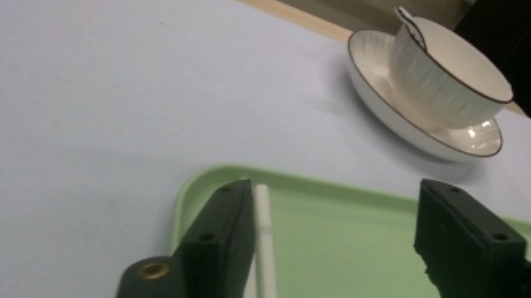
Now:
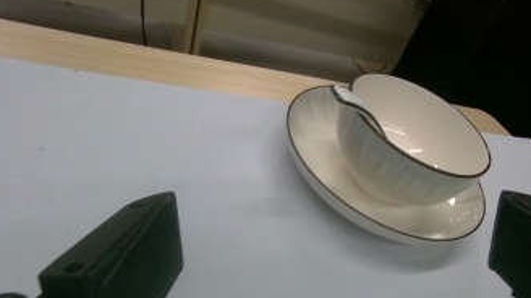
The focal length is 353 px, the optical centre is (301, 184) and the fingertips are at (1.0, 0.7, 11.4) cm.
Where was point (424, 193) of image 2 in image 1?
[454, 111]
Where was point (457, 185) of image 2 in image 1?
[483, 106]
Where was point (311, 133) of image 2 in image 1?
[363, 65]
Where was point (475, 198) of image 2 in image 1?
[492, 132]
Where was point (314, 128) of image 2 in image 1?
[366, 63]
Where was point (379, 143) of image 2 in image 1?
[425, 60]
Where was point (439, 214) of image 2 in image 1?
[460, 142]
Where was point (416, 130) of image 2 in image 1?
[454, 64]
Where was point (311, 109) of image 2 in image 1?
[365, 47]
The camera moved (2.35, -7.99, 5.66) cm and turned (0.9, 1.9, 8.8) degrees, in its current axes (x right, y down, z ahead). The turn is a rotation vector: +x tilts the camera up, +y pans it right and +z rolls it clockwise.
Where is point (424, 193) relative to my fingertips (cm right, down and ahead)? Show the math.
In image 1: (454, 111)
Lens distortion: small
Corrected for the turn = (454, 111) rotated by (-0.9, -1.9, -8.8) degrees = (428, 96)
Shift in y = 96 − 193 = -97 px
Pixels from centre = 96 − 184 = -88 px
Depth = (focal length × move down − pixels from centre × move ahead) / shift = (353 × (-7.99) − (-88) × 5.66) / (-97) = (-2820.47 − (-498.08)) / (-97) = -2322.39 / (-97) = 23.9 cm
Right of the camera = (x − centre x) × depth / focal length = (424 − 301) × 23.9 / 353 = 8.3 cm
Down from the camera = (y − centre y) × depth / focal length = (193 − 184) × 23.9 / 353 = 0.6 cm
Offset = (right, down, depth) − fingertips = (8.3, 0.6, 23.9) − (1.0, 0.7, 11.4) = (7.3, -0.1, 12.5) cm
If I closed now, would that point be between the fingertips? no
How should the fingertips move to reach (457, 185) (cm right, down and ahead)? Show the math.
In image 1: (483, 106)
Lens distortion: small
Corrected for the turn = (483, 106) rotated by (-0.9, -1.9, -8.8) degrees = (455, 87)
Shift in y = 87 − 185 = -98 px
Pixels from centre = 87 − 184 = -97 px
Depth = (focal length × move down − pixels from centre × move ahead) / shift = (353 × (-7.99) − (-97) × 5.66) / (-98) = (-2820.47 − (-549.02)) / (-98) = -2271.45 / (-98) = 23.2 cm
Right of the camera = (x − centre x) × depth / focal length = (457 − 301) × 23.2 / 353 = 10.3 cm
Down from the camera = (y − centre y) × depth / focal length = (185 − 184) × 23.2 / 353 = 0.1 cm
Offset = (right, down, depth) − fingertips = (10.3, 0.1, 23.2) − (1.0, 0.7, 11.4) = (9.3, -0.6, 11.8) cm
If I closed now, would that point be between the fingertips? no
